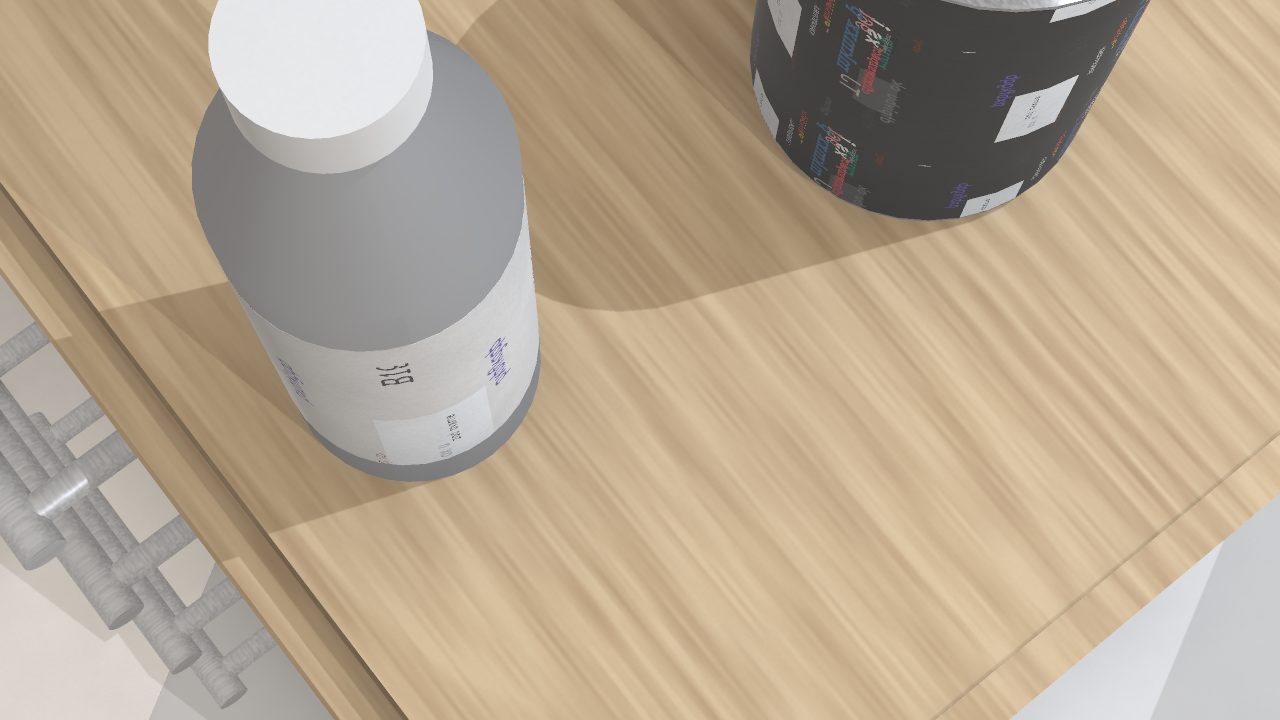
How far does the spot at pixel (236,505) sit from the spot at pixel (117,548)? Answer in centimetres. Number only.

21.4

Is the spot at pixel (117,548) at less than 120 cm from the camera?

yes

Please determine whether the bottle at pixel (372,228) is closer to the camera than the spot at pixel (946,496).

yes

